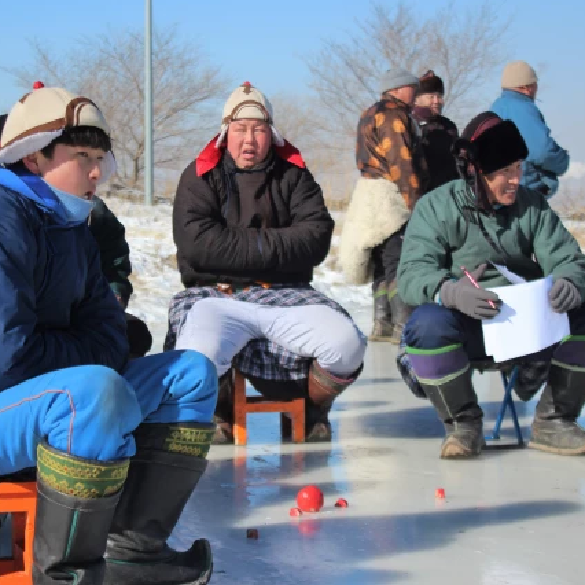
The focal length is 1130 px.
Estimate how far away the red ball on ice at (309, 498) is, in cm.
344.5
